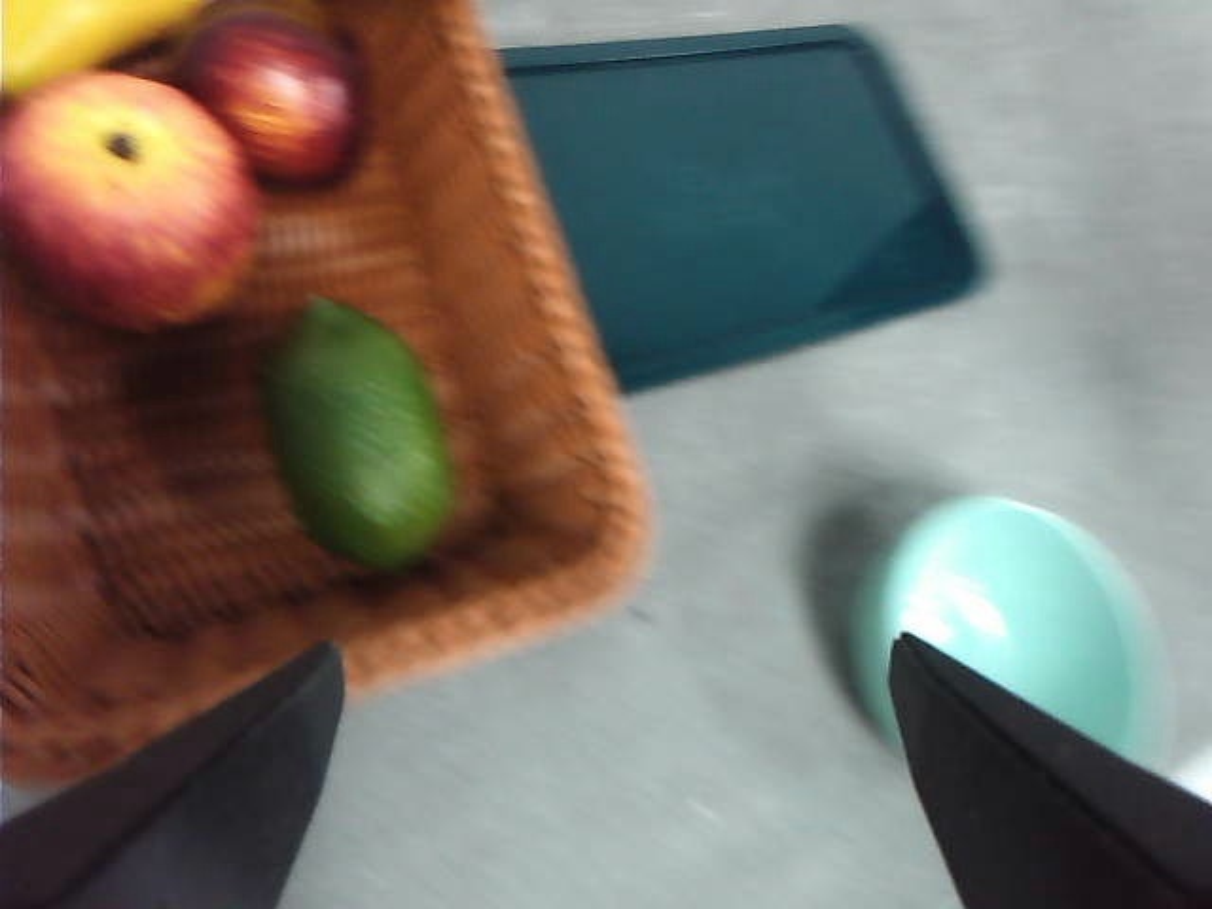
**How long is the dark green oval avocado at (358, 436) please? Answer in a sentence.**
The real-world length of the dark green oval avocado at (358, 436) comes to approximately 8.9 centimetres.

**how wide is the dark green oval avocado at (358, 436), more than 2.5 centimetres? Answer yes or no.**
yes

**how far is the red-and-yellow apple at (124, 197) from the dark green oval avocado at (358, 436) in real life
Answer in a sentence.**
A straight line from the dark green oval avocado at (358, 436) to the red-and-yellow apple at (124, 197) would be 9.0 centimetres long.

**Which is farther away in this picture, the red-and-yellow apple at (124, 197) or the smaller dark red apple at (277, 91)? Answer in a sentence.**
Between the red-and-yellow apple at (124, 197) and the smaller dark red apple at (277, 91), the greater distance from the camera belongs to the smaller dark red apple.

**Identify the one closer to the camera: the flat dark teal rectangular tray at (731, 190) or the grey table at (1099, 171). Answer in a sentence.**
Out of the flat dark teal rectangular tray at (731, 190) and the grey table at (1099, 171), closest to the camera is the flat dark teal rectangular tray.

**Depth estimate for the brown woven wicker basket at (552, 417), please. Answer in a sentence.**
The z-distance from the camera to the brown woven wicker basket at (552, 417) is 29.6 centimetres.

